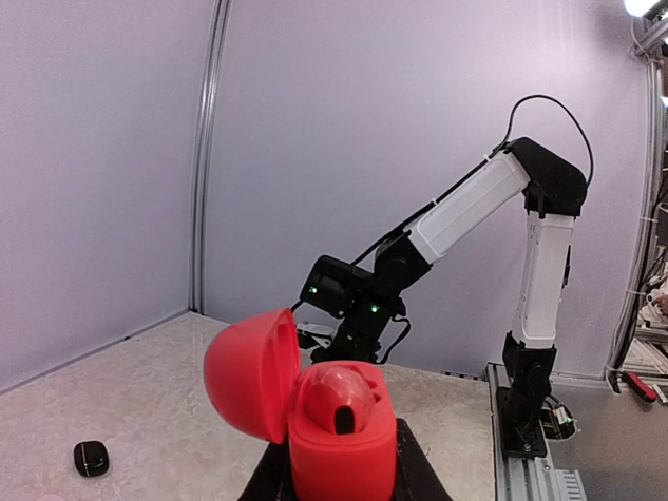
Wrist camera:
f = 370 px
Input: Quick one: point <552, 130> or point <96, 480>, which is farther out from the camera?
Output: Point <552, 130>
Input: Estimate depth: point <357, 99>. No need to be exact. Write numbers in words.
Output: Seven hundred forty-three millimetres
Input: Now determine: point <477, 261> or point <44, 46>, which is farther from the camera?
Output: Point <477, 261>
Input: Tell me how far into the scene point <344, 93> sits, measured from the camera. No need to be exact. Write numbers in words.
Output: Seven hundred forty-nine millimetres
